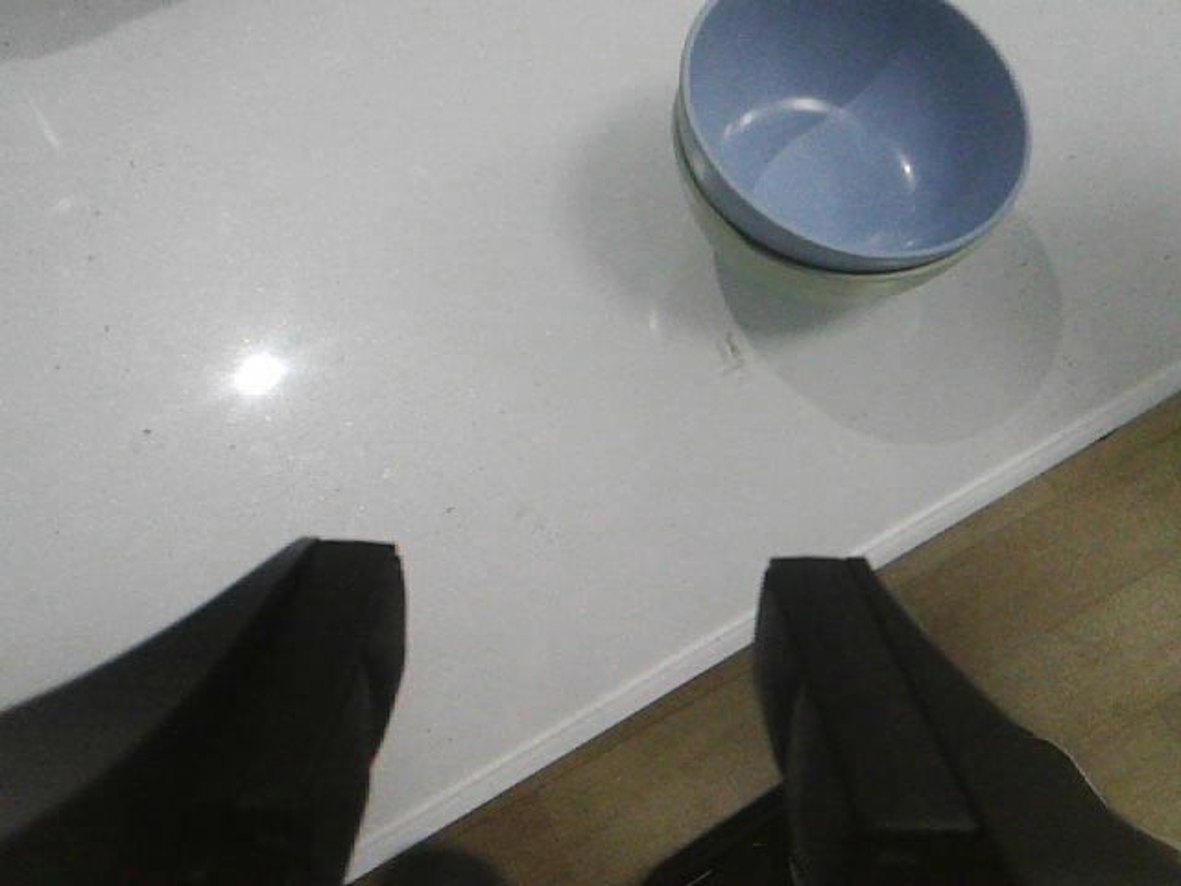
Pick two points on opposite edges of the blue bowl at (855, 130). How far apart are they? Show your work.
Physical span: about 12.7 cm
Edges: (681, 136), (1028, 136)
Span in pixels = 1028 - 681 = 347 px
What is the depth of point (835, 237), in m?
0.369
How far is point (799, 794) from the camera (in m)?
0.092
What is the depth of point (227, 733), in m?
0.082
